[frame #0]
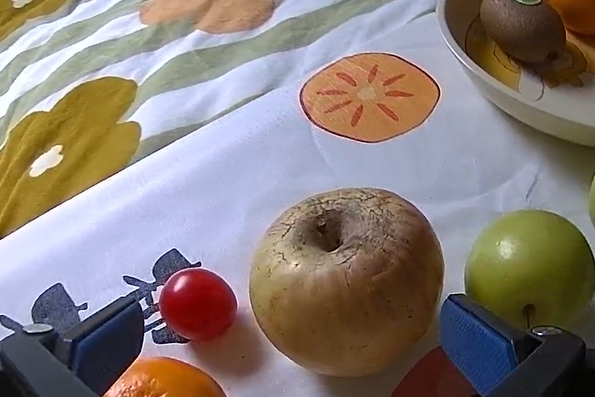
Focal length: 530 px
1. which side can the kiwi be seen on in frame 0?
right
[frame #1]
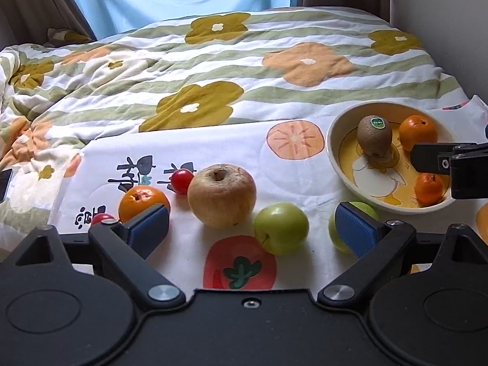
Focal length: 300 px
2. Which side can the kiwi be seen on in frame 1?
right
